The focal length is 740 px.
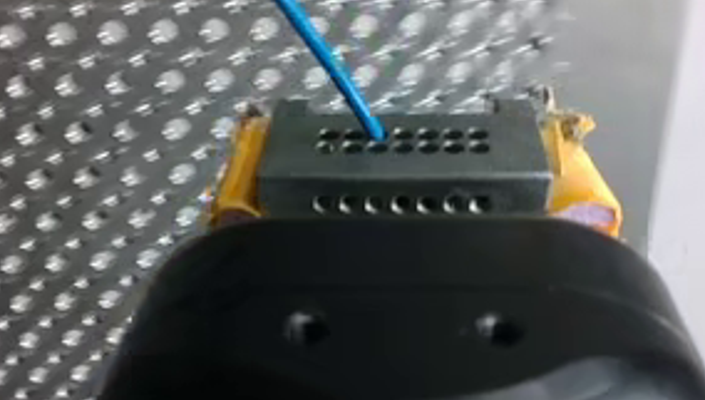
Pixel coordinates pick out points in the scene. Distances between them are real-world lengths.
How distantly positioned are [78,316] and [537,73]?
236 mm

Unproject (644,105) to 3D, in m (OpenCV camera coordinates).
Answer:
(0.126, -0.041, 0.320)

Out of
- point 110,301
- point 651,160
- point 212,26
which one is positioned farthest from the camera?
point 110,301

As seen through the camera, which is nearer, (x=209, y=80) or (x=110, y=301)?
(x=209, y=80)

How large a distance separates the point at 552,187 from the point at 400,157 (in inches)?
0.99

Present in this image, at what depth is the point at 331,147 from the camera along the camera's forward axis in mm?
126

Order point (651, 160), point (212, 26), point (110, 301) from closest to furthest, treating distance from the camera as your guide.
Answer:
point (212, 26)
point (651, 160)
point (110, 301)

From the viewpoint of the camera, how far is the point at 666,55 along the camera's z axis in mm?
312

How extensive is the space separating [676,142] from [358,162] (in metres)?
0.265

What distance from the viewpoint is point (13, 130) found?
0.318 metres

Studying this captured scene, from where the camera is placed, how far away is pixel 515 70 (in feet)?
1.028

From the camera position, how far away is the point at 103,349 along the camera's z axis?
0.360m

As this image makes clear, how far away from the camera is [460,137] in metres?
0.129

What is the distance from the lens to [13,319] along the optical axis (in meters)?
0.354

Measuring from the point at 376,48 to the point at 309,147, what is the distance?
7.52 inches

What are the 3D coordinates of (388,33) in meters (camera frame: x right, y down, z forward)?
(0.015, -0.068, 0.306)

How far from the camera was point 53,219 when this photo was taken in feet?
1.099

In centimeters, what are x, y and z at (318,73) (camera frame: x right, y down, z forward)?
(-1.4, -5.3, 31.2)

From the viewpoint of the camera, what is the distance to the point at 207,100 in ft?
1.037

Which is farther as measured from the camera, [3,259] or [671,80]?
[3,259]

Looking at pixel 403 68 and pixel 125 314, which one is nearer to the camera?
pixel 403 68

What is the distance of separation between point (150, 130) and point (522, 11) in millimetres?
163

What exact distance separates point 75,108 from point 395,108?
0.438 ft
